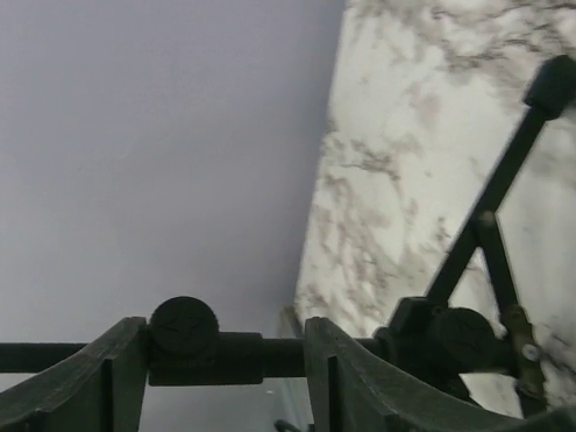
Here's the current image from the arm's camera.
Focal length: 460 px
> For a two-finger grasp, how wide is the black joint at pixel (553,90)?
0.017 m
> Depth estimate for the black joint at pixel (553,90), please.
0.168 m
